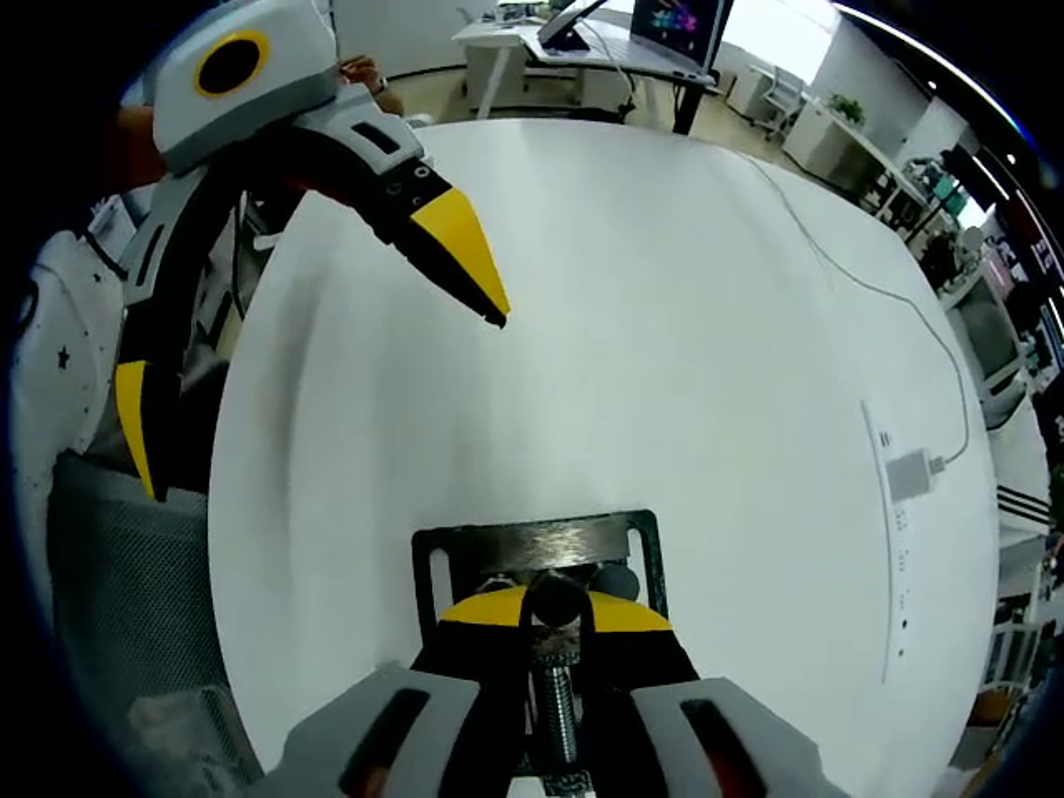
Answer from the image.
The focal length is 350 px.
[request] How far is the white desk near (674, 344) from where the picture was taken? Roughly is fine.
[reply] approx. 9 inches
